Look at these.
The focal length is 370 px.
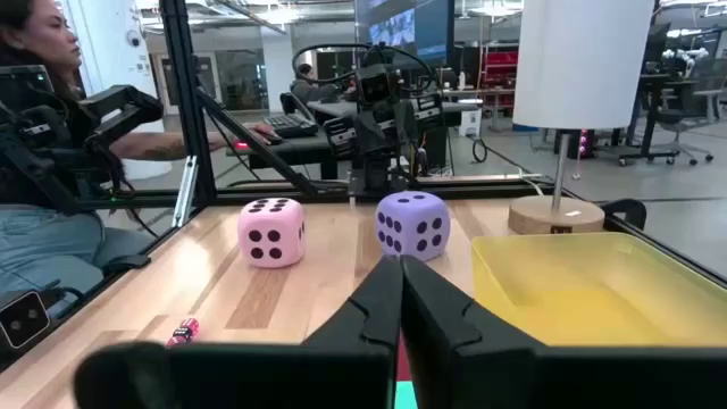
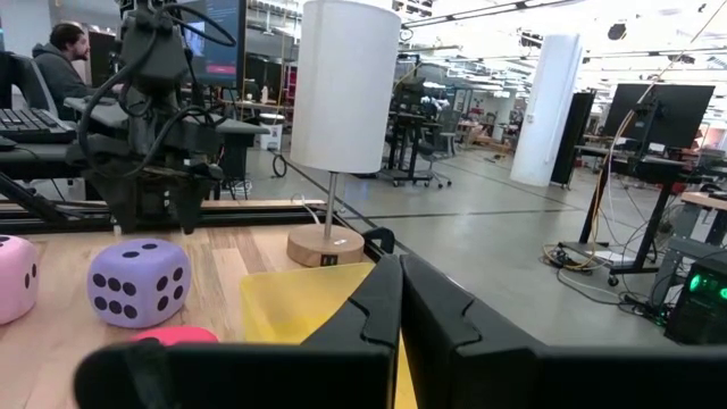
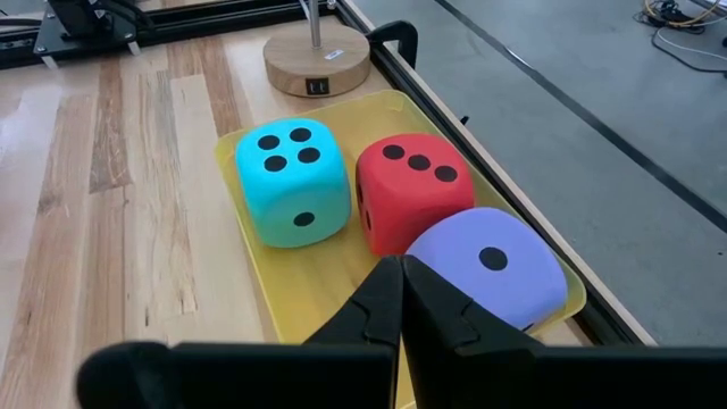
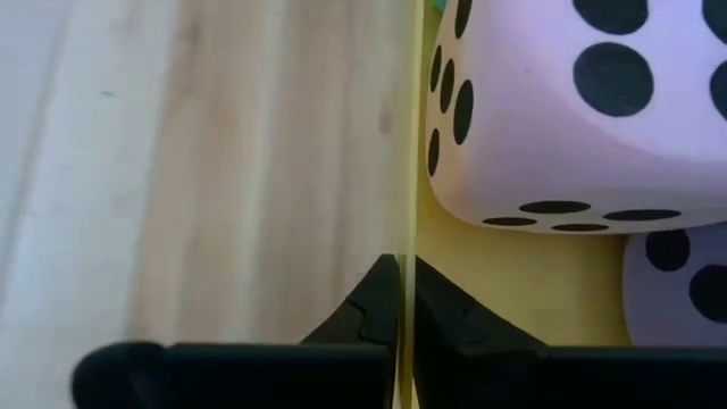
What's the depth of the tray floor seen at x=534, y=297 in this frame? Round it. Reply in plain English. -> Estimated at 14 centimeters.
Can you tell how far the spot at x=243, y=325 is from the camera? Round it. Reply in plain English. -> The spot at x=243, y=325 sits about 14 centimeters away.
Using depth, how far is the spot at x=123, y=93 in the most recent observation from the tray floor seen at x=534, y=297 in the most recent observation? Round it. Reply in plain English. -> ~18 centimeters
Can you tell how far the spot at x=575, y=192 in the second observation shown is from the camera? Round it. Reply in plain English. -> Its depth is about 560 centimeters.
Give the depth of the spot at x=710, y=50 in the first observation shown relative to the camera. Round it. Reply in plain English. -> 407 centimeters from the camera.
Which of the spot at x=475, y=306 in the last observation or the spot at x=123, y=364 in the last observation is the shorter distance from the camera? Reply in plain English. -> The spot at x=123, y=364 in the last observation.
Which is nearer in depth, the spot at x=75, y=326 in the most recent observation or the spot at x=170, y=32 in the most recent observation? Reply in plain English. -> Closer: the spot at x=75, y=326 in the most recent observation
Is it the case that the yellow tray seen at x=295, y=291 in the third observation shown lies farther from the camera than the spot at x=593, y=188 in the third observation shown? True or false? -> false
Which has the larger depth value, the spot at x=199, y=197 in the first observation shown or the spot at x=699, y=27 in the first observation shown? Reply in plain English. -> My answer is the spot at x=699, y=27 in the first observation shown.
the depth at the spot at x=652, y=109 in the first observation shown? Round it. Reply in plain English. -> Approximately 412 centimeters.
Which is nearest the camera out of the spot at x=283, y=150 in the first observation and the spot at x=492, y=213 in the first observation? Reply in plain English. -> the spot at x=492, y=213 in the first observation
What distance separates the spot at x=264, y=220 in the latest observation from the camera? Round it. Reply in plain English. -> It's about 14 centimeters away.
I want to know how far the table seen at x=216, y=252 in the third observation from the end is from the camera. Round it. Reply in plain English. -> Roughly 63 centimeters from the viewpoint.
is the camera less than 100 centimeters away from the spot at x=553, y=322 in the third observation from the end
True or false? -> false
